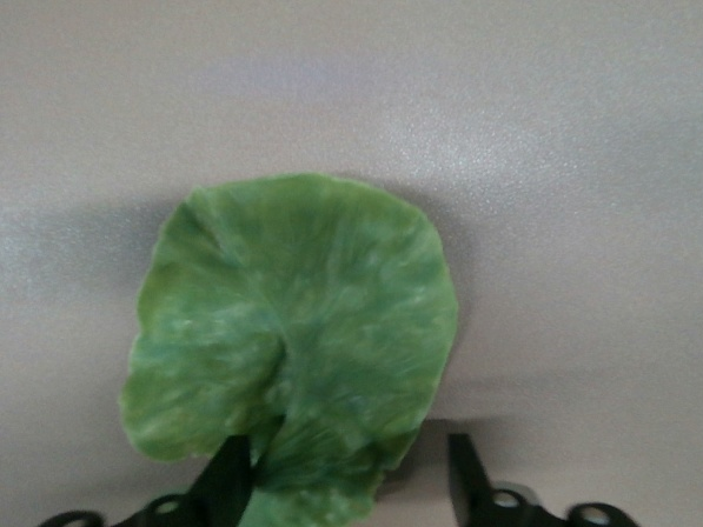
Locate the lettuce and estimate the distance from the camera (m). (289, 354), 0.144 m
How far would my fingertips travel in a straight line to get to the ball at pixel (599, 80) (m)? Ball not visible.
